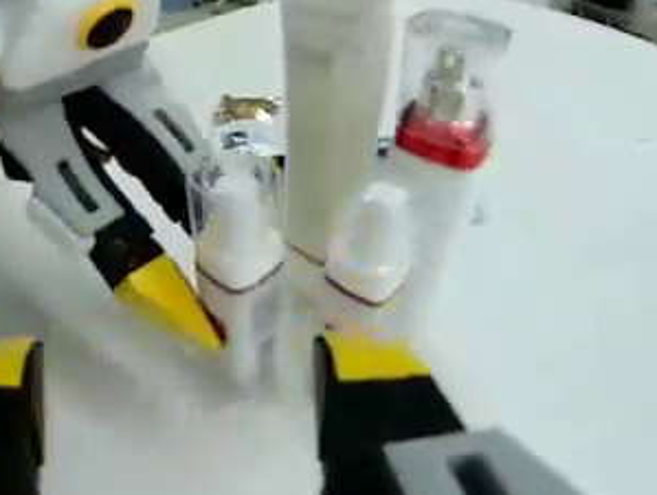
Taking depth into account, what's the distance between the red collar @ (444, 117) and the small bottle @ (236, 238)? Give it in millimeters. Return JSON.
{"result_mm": 87}
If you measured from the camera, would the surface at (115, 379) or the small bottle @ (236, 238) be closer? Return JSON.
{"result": "small bottle @ (236, 238)"}
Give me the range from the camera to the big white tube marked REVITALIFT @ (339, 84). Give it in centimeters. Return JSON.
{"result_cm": 18.3}
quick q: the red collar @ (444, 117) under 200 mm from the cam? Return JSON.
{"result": true}
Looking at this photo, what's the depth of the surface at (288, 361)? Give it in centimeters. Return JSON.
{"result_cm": 23.9}
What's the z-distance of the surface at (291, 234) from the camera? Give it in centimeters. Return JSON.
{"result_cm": 25.2}
